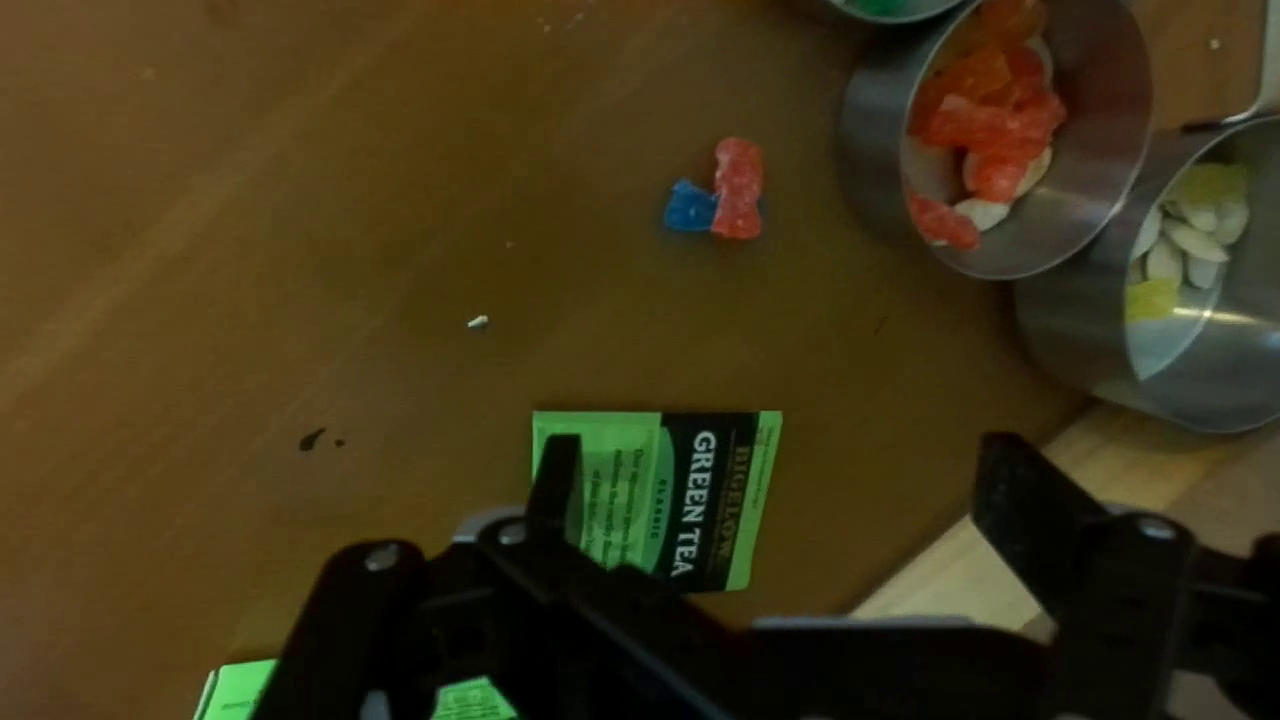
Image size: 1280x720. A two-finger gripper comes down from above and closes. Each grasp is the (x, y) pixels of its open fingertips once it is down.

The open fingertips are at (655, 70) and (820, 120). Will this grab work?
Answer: No

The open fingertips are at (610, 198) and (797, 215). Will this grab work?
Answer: Yes

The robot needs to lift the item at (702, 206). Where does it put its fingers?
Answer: [[628, 177], [785, 207]]

